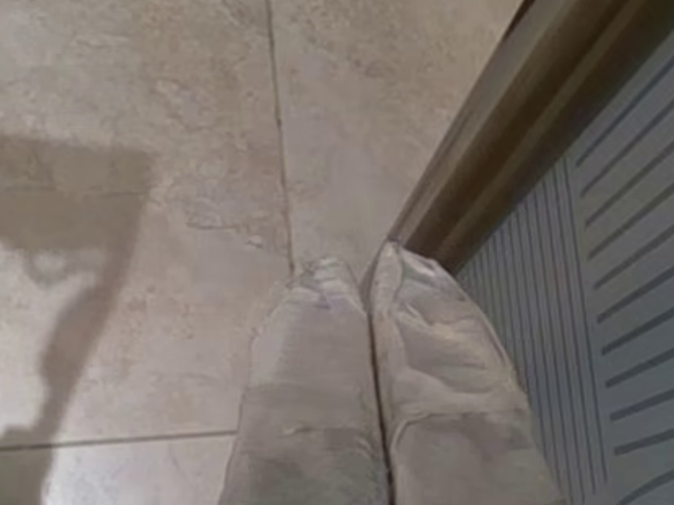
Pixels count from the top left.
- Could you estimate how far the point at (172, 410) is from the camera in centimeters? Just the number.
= 75.2
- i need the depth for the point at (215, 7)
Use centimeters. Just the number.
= 84.9
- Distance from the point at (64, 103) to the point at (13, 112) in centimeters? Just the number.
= 3.9
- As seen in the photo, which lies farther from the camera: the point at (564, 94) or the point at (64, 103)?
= point at (64, 103)
